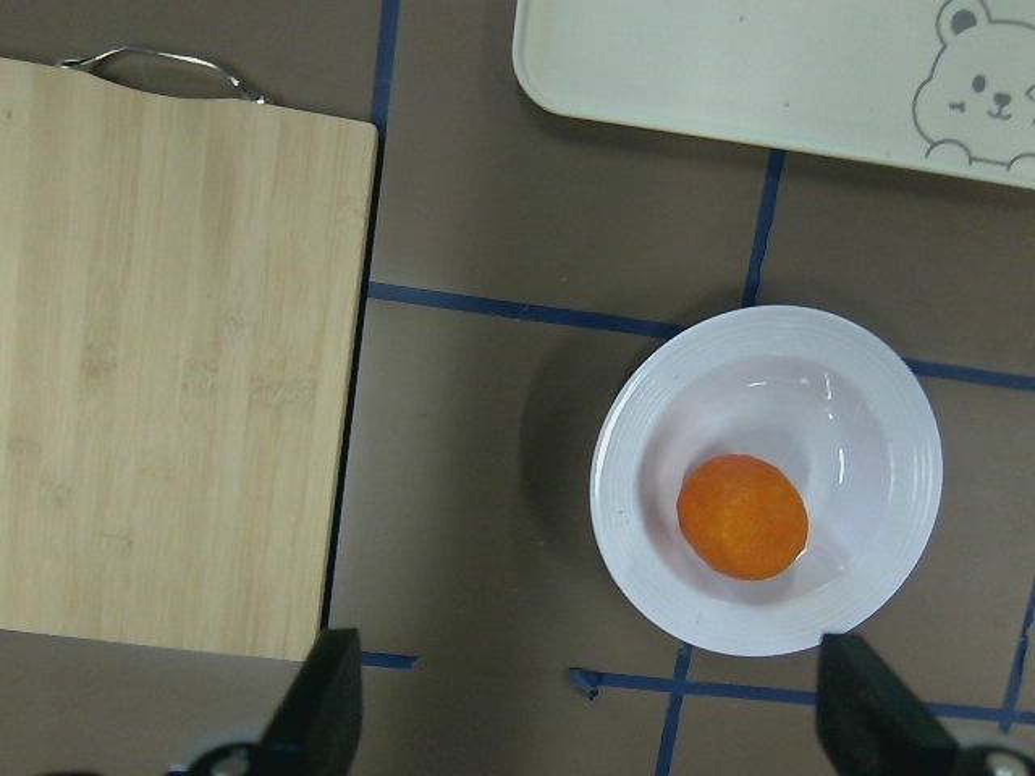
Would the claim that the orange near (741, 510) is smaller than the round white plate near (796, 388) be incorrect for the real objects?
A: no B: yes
A: no
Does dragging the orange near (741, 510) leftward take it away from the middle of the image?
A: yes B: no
B: no
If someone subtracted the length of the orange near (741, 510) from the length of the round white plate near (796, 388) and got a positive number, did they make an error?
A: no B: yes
A: no
